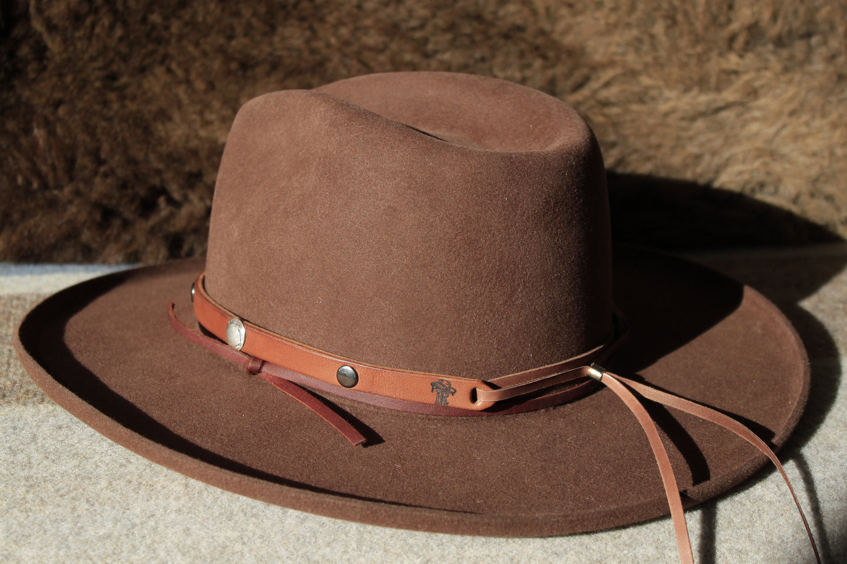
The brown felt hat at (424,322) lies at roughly 46.9 cm from the camera.
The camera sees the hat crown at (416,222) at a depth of 45.9 cm.
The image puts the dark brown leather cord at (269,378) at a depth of 49.0 cm.
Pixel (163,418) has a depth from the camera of 46.9 cm.
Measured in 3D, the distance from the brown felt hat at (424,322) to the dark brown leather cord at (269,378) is 8.1 cm.
